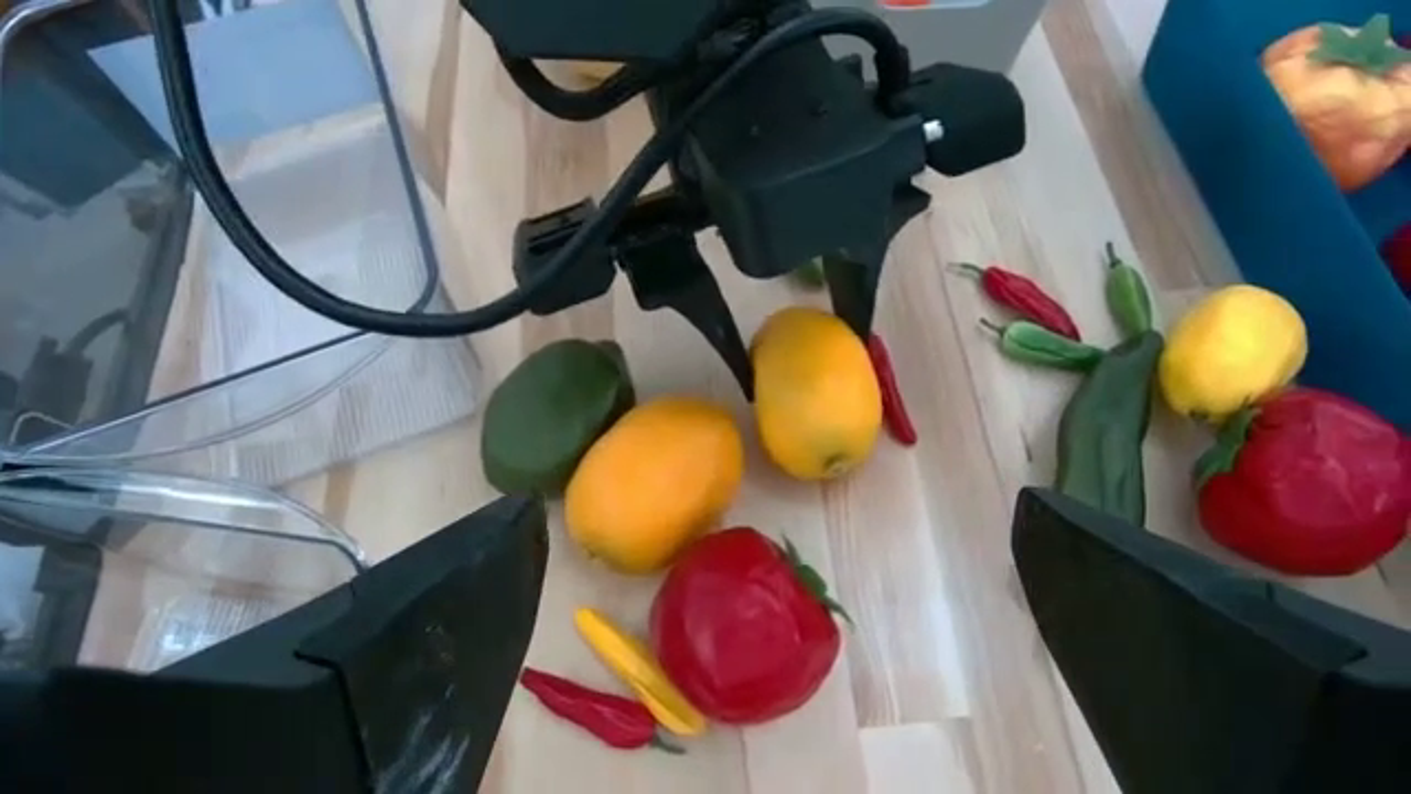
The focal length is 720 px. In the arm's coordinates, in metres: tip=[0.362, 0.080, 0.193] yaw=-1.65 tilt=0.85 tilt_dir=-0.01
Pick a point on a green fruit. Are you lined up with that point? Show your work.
Green fruit: pixel (554, 413)
Going straight down, the gripper lands at: (781, 663)
Offset right in the picture ≈ -0.087 m
Offset up in the picture ≈ 0.096 m
Picture right, in the arm's axes = (cos(yaw), sin(yaw)) = (cos(-1.65), sin(-1.65)) = (-0.079, -0.997)
Picture up, in the arm's axes = (-sin(yaw), cos(yaw)) = (0.997, -0.079)
Move = offset right * picture right + offset up * picture up = -0.087 * (-0.079, -0.997) + 0.096 * (0.997, -0.079) = (0.103, 0.079) m
Goal = tip + move = (0.362, 0.080) + (0.103, 0.079) = (0.465, 0.159) m
Length of the move = sqrt(0.103^2 + 0.079^2) = 0.130 m
Lined up (within 0.02 m)? 0.130 >= 0.02, so no
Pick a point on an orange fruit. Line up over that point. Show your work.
Orange fruit: pixel (653, 479)
Going straight down, the gripper lands at: (781, 663)
Offset right in the picture ≈ -0.045 m
Offset up in the picture ≈ 0.066 m
Picture right, in the arm's axes = (cos(yaw), sin(yaw)) = (cos(-1.65), sin(-1.65)) = (-0.079, -0.997)
Picture up, in the arm's axes = (-sin(yaw), cos(yaw)) = (0.997, -0.079)
Move = offset right * picture right + offset up * picture up = -0.045 * (-0.079, -0.997) + 0.066 * (0.997, -0.079) = (0.069, 0.040) m
Goal = tip + move = (0.362, 0.080) + (0.069, 0.040) = (0.431, 0.120) m
Length of the move = sqrt(0.069^2 + 0.040^2) = 0.080 m
Lined up to begin with (within 0.02 m)? 0.080 >= 0.02, so no
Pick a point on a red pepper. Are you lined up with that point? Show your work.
Red pepper: pixel (741, 625)
Going straight down, the gripper lands at: (781, 663)
Offset right in the picture ≈ -0.012 m
Offset up in the picture ≈ 0.011 m
Picture right, in the arm's axes = (cos(yaw), sin(yaw)) = (cos(-1.65), sin(-1.65)) = (-0.079, -0.997)
Picture up, in the arm's axes = (-sin(yaw), cos(yaw)) = (0.997, -0.079)
Move = offset right * picture right + offset up * picture up = -0.012 * (-0.079, -0.997) + 0.011 * (0.997, -0.079) = (0.012, 0.011) m
Goal = tip + move = (0.362, 0.080) + (0.012, 0.011) = (0.374, 0.091) m
Length of the move = sqrt(0.012^2 + 0.011^2) = 0.016 m
Lined up (within 0.02 m)? 0.016 < 0.02, so yes
